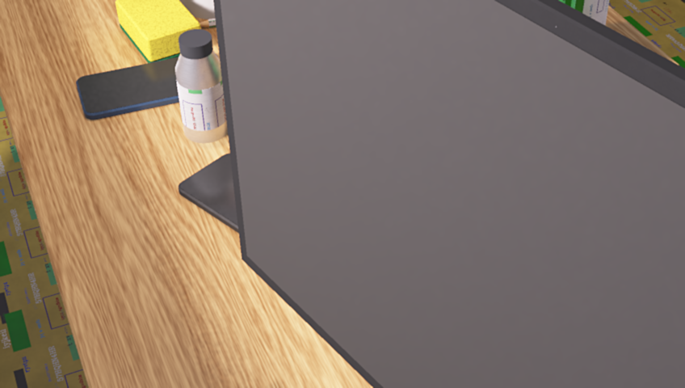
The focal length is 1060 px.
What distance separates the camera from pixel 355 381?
0.787 meters

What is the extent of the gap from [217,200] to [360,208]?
368mm

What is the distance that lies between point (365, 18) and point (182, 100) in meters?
0.509

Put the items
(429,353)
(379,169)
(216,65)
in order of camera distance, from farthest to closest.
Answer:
(216,65) → (429,353) → (379,169)

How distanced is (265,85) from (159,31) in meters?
0.510

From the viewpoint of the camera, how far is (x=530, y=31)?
1.347 ft

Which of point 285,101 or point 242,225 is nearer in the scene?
point 285,101

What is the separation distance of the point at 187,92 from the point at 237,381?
0.987 feet

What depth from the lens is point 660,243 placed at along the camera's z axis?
0.402 meters

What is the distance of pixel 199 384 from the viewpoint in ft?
2.583

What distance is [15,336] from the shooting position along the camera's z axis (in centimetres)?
189.5

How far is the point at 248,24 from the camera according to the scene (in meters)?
0.598

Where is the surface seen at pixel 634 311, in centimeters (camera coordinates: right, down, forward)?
(11.9, 4.8, 43.1)

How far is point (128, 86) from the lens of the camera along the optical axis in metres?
1.064

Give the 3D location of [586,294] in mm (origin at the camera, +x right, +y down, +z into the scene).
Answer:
(104, 43, 452)

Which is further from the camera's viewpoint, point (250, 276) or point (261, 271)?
point (250, 276)

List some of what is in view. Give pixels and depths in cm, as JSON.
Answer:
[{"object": "bottle", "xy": [200, 88], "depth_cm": 96.5}, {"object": "sponge", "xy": [155, 26], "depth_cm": 109.9}]

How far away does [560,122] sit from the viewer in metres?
0.419
